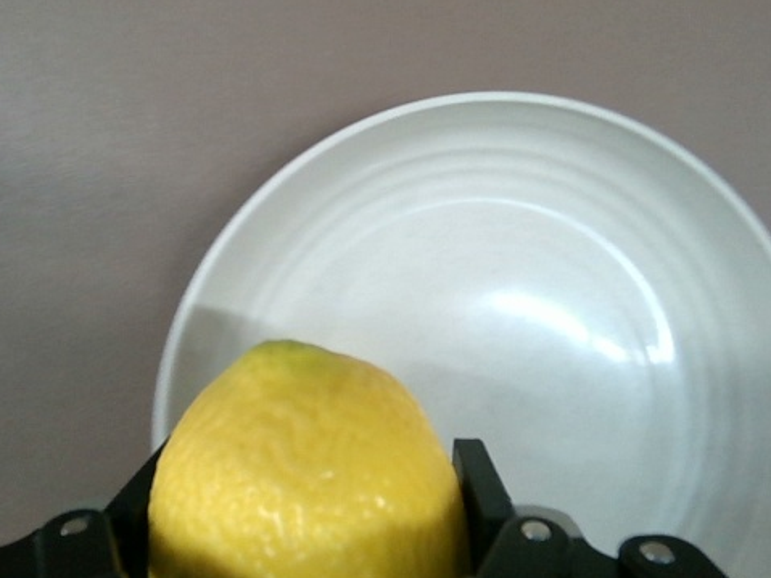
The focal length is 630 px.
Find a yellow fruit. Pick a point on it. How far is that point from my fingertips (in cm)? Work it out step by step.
Where the fingertips would meet: pixel (326, 481), depth ≈ 16.4 cm
Yellow fruit: pixel (305, 499), depth ≈ 10.5 cm
Forward = object depth − fingertip depth = 10.5 − 16.4 = -5.9 cm
Right of the fingertips ≈ 0.0 cm
Down from the fingertips ≈ -1.9 cm
Total distance = √(forward² + right² + down²) = √((-5.9)² + 0.0² + (-1.9)²) = 6.2 cm
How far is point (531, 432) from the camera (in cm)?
19.7
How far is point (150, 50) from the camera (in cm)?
19.9
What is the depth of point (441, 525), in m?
0.115
